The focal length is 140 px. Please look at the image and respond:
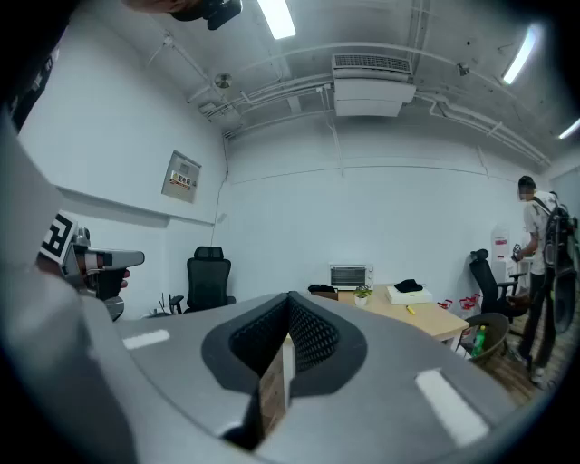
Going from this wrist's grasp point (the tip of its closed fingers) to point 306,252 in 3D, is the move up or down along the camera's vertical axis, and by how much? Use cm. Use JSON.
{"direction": "down", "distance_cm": 22.9}

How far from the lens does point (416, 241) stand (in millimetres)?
1200

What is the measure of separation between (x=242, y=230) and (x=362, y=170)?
170.8 cm

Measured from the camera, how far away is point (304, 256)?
1531 millimetres

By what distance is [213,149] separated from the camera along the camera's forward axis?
1745mm

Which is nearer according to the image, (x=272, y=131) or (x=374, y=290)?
(x=374, y=290)

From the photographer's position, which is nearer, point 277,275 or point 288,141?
point 277,275

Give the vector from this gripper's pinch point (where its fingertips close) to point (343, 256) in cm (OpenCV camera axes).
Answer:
(57.3, 26.6, 130.8)

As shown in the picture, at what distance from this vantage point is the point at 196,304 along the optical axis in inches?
47.74

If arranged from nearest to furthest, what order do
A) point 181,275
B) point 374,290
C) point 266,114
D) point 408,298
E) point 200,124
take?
point 408,298 → point 374,290 → point 181,275 → point 200,124 → point 266,114

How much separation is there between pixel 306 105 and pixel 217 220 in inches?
87.09

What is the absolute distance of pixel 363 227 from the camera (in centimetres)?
139.2

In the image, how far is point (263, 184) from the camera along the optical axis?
1807 millimetres

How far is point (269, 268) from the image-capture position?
5.336ft

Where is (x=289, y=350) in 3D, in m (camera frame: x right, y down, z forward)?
(-0.006, 0.612, 0.548)

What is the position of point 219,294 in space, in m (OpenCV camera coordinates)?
(-0.793, 0.745, 1.345)

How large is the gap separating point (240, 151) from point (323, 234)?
6.024 ft

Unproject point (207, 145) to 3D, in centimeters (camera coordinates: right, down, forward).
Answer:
(-120.1, -119.1, 163.9)

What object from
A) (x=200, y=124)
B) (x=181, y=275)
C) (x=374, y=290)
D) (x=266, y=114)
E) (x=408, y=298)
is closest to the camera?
(x=408, y=298)

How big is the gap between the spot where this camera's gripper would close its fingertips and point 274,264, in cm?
157.3

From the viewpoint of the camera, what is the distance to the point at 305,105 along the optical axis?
5.588ft

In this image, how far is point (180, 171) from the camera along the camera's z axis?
1.32 m

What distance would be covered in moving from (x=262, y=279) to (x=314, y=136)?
6.698ft

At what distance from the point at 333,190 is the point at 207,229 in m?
1.72

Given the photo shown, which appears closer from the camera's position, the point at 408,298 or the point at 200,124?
the point at 408,298

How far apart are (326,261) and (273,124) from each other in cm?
216.8

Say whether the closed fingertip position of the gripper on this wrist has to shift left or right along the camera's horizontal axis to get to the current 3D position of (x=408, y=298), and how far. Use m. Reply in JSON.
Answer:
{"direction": "right", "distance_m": 0.814}
